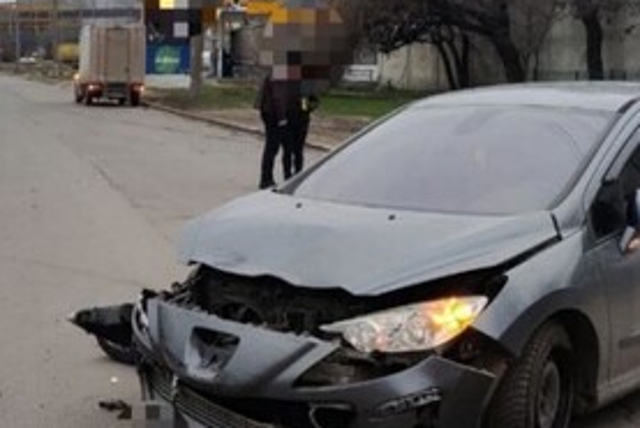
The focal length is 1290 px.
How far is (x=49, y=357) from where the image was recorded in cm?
719

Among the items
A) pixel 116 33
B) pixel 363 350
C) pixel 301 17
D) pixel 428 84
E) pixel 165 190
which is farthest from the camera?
pixel 428 84

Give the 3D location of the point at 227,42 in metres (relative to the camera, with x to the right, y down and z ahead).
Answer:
(-4.62, -8.53, 64.13)

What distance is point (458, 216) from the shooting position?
217 inches

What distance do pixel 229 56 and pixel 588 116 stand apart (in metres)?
59.1

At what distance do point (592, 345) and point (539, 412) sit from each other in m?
0.43

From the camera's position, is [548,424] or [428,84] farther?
[428,84]

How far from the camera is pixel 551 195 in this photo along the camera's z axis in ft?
18.4

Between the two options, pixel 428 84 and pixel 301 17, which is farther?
pixel 428 84

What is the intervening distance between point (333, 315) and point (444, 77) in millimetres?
48261

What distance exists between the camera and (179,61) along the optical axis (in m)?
57.1

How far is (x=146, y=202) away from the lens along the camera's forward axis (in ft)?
49.5

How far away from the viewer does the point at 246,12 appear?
170ft

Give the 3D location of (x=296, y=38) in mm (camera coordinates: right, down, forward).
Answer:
(-250, -1877, 13781)

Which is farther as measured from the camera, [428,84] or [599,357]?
[428,84]

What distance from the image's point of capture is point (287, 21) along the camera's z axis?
13746mm

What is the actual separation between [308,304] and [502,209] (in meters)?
1.08

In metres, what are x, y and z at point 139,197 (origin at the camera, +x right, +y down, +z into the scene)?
(-2.20, -0.20, 15.60)

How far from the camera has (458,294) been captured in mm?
4929

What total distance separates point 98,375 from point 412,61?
4888 centimetres

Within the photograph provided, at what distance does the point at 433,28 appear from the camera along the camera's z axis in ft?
149

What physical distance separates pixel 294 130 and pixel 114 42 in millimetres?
31638

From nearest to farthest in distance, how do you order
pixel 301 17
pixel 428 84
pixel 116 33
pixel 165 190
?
pixel 301 17, pixel 165 190, pixel 116 33, pixel 428 84
